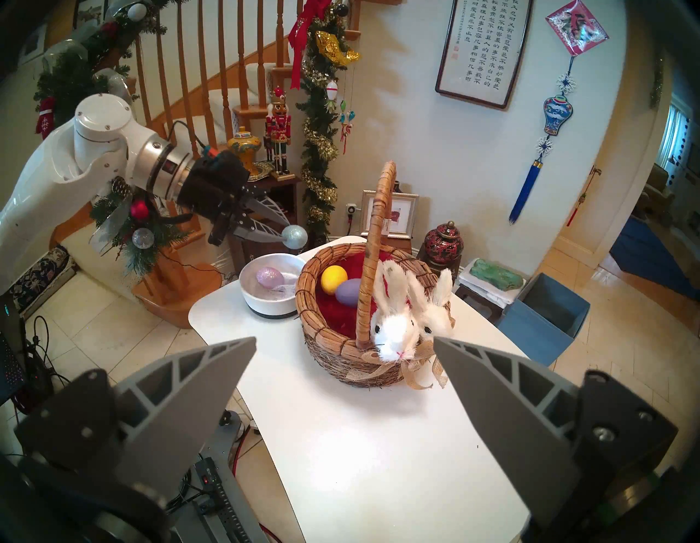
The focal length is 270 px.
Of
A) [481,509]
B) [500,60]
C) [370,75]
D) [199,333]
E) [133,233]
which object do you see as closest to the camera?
[481,509]

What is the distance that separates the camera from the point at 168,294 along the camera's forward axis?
124.9cm

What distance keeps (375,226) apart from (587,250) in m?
2.89

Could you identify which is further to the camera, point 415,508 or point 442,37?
point 442,37

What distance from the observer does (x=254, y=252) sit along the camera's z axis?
51.08 inches

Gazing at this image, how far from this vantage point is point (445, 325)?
302 millimetres

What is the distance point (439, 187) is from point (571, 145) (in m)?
0.69

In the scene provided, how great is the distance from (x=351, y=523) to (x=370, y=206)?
55.76 inches

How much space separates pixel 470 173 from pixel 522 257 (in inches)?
21.83

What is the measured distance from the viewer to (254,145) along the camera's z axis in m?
1.14

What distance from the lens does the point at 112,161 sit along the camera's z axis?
289 mm

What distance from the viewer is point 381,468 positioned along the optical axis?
1.017 ft

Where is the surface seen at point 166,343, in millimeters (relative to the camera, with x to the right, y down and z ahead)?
(-939, 388, 1303)

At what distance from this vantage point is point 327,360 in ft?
1.21

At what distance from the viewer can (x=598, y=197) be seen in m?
1.88

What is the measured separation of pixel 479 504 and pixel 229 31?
1697 millimetres

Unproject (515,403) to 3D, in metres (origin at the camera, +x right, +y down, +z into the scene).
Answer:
(0.045, 0.036, 0.064)

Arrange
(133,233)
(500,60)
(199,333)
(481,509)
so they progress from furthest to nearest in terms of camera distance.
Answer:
1. (500,60)
2. (133,233)
3. (199,333)
4. (481,509)

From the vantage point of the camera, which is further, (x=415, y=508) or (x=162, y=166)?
(x=162, y=166)

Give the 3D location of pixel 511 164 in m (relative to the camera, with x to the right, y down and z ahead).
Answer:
(0.839, -0.530, 1.245)

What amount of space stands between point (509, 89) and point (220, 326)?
148.4 cm

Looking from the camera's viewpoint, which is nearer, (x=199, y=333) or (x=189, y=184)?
(x=189, y=184)

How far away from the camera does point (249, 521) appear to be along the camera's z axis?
691 mm
